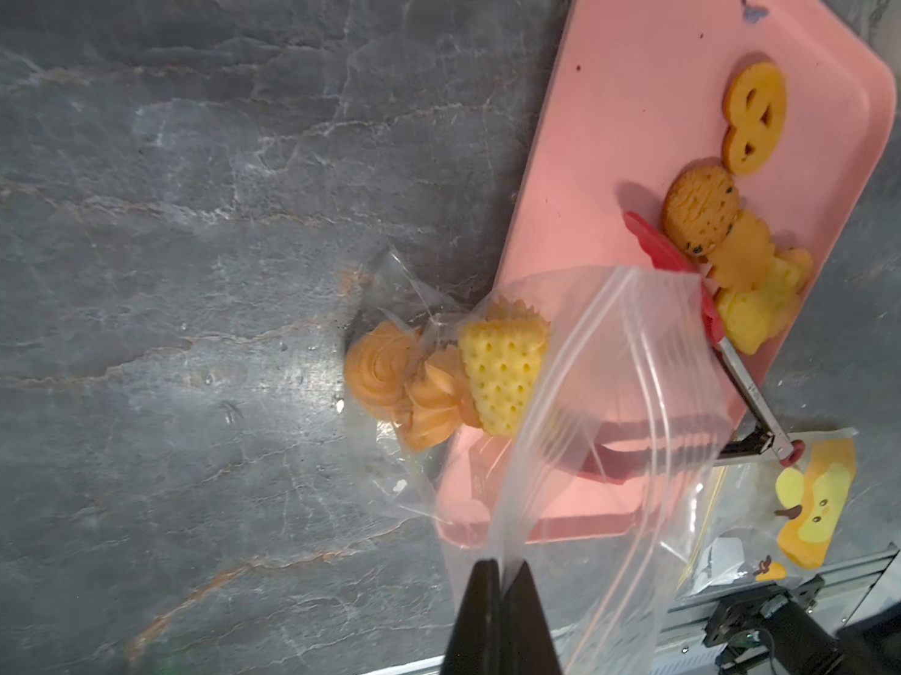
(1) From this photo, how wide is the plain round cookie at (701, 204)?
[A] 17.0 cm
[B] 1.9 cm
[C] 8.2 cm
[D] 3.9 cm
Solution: D
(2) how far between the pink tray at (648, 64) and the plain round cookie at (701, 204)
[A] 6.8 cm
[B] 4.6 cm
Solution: A
